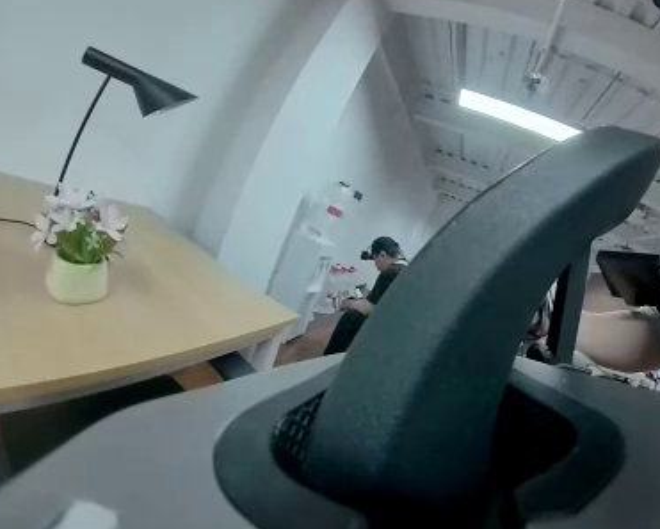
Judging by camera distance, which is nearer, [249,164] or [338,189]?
[249,164]

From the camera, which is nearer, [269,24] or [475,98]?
[269,24]

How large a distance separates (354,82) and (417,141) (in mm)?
2486

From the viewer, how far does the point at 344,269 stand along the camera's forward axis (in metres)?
3.350

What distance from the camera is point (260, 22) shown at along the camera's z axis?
1.151 meters

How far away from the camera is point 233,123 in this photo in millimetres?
1428

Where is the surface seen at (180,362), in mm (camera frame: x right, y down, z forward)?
(-279, 180, 492)

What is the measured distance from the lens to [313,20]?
1272 millimetres

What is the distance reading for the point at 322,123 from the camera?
163.3 cm

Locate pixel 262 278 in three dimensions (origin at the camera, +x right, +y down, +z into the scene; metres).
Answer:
(-0.455, 0.098, 1.880)

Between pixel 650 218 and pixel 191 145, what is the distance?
5418 mm

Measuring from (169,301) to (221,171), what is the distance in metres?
1.079

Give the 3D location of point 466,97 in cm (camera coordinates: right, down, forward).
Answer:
(101.9, -133.3, 166.5)

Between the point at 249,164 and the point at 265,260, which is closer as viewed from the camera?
the point at 249,164

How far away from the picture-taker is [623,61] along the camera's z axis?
639mm

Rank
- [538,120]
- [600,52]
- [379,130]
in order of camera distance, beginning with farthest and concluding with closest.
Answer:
[379,130]
[538,120]
[600,52]

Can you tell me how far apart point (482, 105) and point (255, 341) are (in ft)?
7.181

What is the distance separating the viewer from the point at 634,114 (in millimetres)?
1104

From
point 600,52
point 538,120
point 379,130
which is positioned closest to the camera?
point 600,52

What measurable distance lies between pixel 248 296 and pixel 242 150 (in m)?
0.944

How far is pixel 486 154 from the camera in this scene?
3592 millimetres

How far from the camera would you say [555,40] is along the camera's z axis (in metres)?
0.858

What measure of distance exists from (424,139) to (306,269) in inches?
129.75
